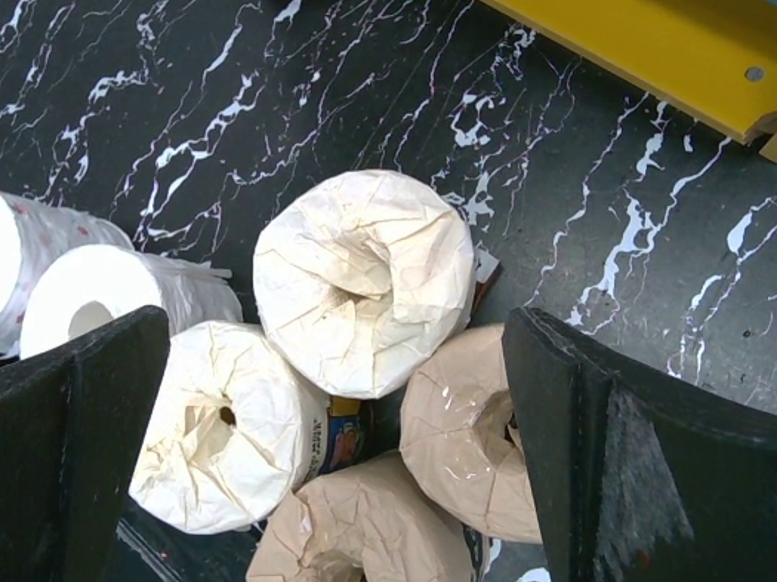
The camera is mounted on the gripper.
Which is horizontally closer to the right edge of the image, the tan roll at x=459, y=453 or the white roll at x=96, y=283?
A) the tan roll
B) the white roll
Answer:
A
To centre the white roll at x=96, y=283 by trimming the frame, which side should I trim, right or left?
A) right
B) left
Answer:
A
